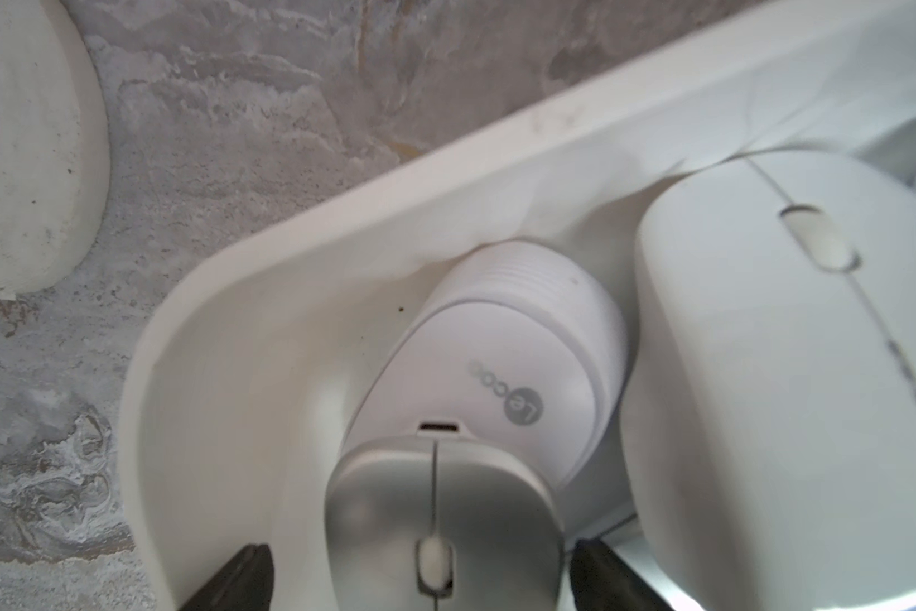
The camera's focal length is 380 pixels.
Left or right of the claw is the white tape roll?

Left.

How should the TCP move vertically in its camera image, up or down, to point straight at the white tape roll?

Up.

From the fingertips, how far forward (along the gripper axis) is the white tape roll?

8.7 centimeters.

